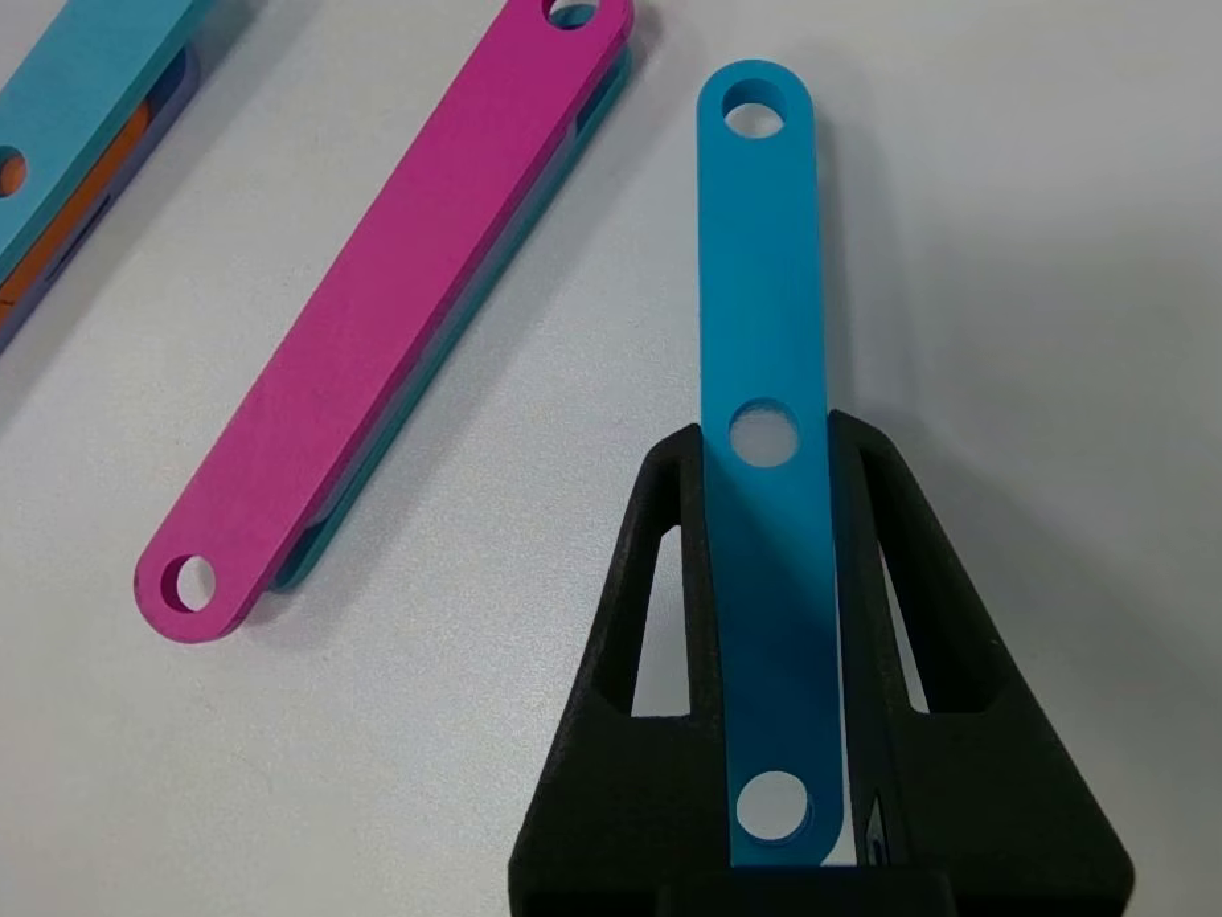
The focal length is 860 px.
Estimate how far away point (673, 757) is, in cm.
8.3
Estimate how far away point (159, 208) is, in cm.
15.8
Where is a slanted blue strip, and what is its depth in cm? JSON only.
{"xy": [759, 213], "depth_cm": 12.9}
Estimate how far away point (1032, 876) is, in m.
0.071
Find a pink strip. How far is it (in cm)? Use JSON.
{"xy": [476, 156], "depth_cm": 13.9}
